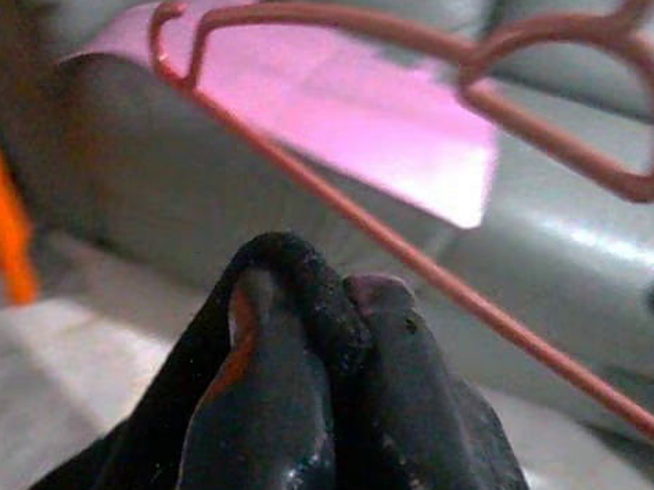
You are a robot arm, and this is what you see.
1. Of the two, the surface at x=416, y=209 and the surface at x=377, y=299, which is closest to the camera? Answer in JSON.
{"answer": "surface at x=377, y=299"}
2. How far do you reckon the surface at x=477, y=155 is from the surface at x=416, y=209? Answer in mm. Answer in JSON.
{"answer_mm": 193}
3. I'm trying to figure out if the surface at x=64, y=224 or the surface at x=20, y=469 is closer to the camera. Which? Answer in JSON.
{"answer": "surface at x=20, y=469"}
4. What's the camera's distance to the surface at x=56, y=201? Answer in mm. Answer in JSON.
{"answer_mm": 878}
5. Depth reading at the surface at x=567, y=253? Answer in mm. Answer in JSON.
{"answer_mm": 759}
